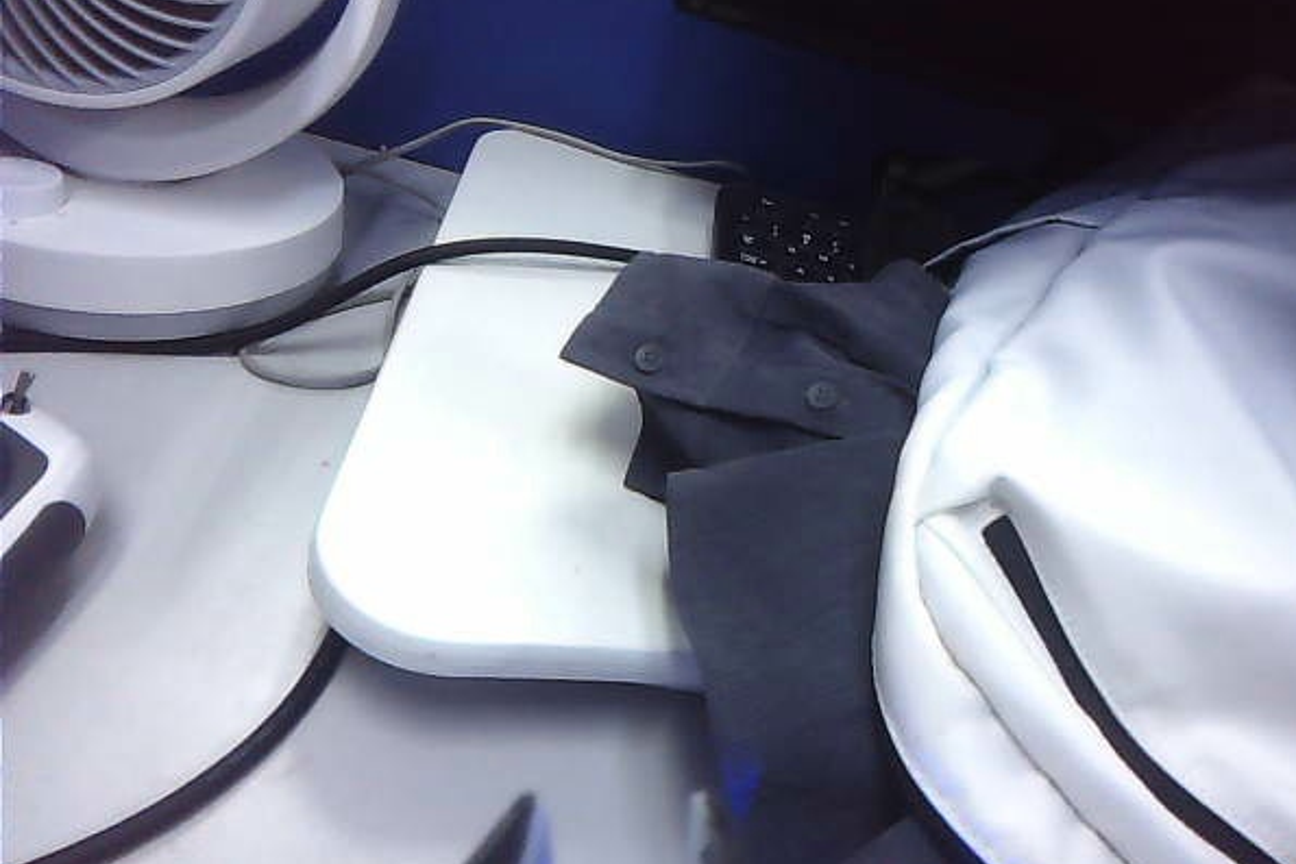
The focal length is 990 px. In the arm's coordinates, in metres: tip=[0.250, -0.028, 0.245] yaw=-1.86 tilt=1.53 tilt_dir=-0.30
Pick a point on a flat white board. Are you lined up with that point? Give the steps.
Flat white board: pixel (482, 514)
Going straight down, the gripper lands: below the picture
Gap right in the picture: about -0.041 m
Gap up in the picture: about 0.227 m
Picture right, in the arm's axes = (cos(yaw), sin(yaw)) = (cos(-1.86), sin(-1.86)) = (-0.285, -0.958)
Picture up, in the arm's axes = (-sin(yaw), cos(yaw)) = (0.958, -0.285)
Move = gap right * picture right + gap up * picture up = -0.041 * (-0.285, -0.958) + 0.227 * (0.958, -0.285) = (0.229, -0.025) m
Goal = tip + move = (0.250, -0.028) + (0.229, -0.025) = (0.479, -0.053) m
Distance to move = sqrt(0.229^2 + (-0.025)^2) = 0.230 m
Lined up (within 0.02 m)? 0.230 >= 0.02, so no
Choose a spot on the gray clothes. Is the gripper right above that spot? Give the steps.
Gray clothes: pixel (763, 514)
Going straight down, the gripper lands: below the picture
Gap right in the picture: about 0.048 m
Gap up in the picture: about 0.183 m
Picture right, in the arm's axes = (cos(yaw), sin(yaw)) = (cos(-1.86), sin(-1.86)) = (-0.285, -0.958)
Picture up, in the arm's axes = (-sin(yaw), cos(yaw)) = (0.958, -0.285)
Move = gap right * picture right + gap up * picture up = 0.048 * (-0.285, -0.958) + 0.183 * (0.958, -0.285) = (0.162, -0.098) m
Goal = tip + move = (0.250, -0.028) + (0.162, -0.098) = (0.412, -0.126) m
Distance to move = sqrt(0.162^2 + (-0.098)^2) = 0.189 m
Lined up (within 0.02 m)? 0.189 >= 0.02, so no
